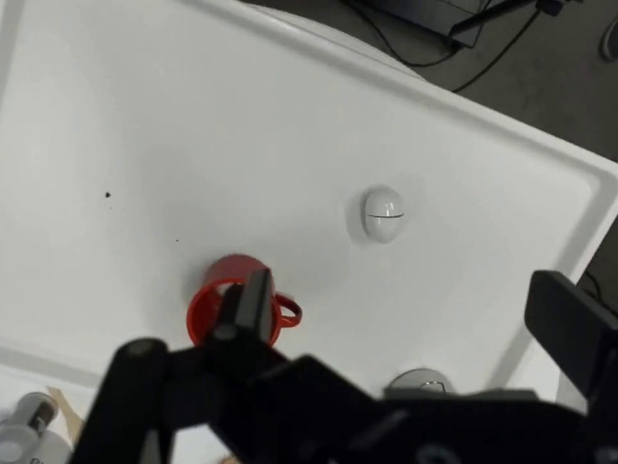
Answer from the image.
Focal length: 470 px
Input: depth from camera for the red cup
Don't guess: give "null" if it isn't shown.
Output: 19.9 inches
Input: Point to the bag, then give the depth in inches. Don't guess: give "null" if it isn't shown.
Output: null
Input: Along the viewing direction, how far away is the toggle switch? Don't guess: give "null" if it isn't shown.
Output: null
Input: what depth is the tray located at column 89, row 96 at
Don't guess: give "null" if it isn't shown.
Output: 18.6 inches
